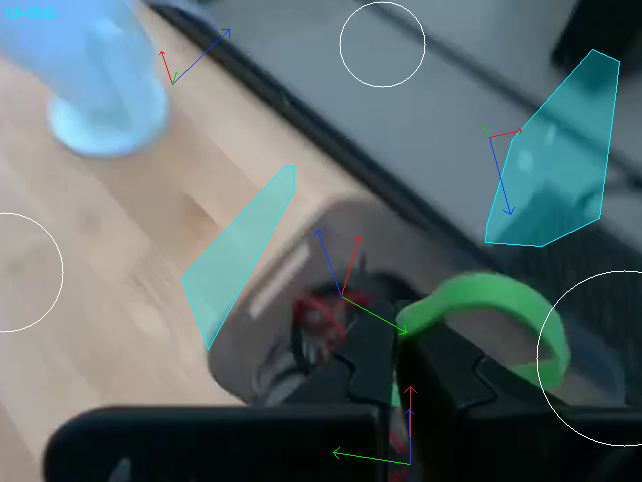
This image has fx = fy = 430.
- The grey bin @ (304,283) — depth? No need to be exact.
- Roughly 0.30 m from the viewpoint.
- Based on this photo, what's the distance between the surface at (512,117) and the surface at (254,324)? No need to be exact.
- Roughly 1.53 m in a straight line.
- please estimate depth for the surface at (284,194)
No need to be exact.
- It's roughly 0.37 m from the lens.
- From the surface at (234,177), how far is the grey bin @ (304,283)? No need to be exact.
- They're about 0.13 m apart.
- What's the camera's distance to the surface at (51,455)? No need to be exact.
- I'd say 0.04 m.
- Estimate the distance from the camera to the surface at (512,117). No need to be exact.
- Maybe 1.52 m.
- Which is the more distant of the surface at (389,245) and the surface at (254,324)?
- That would be the surface at (389,245).
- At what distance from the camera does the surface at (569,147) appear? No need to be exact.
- It's about 1.45 m away.
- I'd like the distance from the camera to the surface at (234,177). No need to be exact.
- The camera is 0.38 m from the surface at (234,177).
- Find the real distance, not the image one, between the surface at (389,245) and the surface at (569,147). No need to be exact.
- Approximately 1.41 m.
